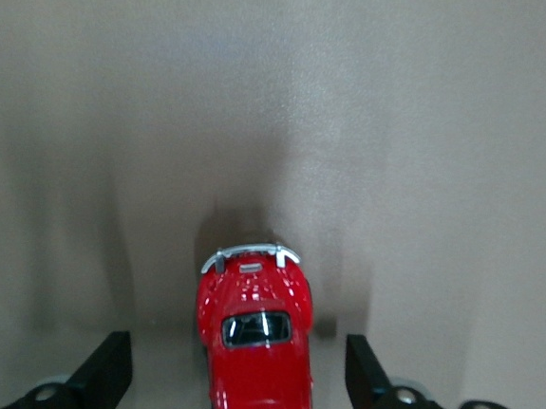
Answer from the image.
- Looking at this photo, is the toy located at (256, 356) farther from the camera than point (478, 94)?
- Nope
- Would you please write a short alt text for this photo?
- A red toy car on a plain grey surface, between two black gripper fingers.
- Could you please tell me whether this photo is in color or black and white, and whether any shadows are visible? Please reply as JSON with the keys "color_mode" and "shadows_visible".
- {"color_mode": "color", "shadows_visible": true}
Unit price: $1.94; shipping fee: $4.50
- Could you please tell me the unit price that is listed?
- The unit price is $1.94.
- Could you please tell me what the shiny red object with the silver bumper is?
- It is a toy car.
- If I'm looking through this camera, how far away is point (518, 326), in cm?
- 17.5 cm
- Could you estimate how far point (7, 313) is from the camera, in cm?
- 14.7 cm
